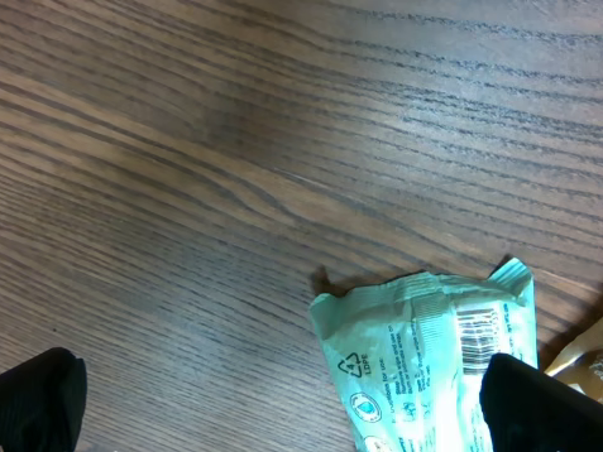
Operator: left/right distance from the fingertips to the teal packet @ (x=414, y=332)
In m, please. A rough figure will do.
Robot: Right: 0.05 m
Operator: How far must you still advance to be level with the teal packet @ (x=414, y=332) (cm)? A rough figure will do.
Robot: 4 cm
